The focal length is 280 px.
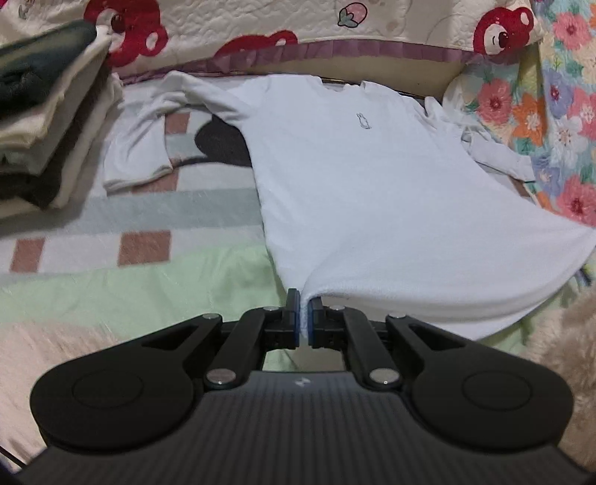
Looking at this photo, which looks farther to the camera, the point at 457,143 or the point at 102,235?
the point at 457,143

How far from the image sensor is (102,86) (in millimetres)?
374

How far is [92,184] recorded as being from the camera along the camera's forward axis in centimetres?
33.4

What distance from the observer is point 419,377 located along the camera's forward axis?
2.22 inches

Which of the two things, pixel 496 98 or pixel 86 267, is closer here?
pixel 86 267

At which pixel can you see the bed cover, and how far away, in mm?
(111, 231), 302 mm

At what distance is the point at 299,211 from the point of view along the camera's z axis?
1.155ft

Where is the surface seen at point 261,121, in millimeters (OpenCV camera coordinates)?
(-68, -187, 451)

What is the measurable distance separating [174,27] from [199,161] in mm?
370

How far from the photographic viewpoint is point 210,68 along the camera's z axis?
55.5 centimetres

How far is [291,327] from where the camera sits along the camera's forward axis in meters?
0.100

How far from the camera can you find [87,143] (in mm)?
348

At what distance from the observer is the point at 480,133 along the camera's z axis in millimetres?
663

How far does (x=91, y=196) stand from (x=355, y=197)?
0.390 metres

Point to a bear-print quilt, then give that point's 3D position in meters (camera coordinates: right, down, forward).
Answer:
[260,26], at (-0.089, -0.450, 0.491)

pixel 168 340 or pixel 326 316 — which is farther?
pixel 326 316

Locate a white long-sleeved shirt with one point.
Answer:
(373, 179)

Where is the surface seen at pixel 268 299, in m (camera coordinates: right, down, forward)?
(-0.034, 0.073, 0.289)

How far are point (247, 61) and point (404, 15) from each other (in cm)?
40.2

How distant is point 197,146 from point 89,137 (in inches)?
8.09
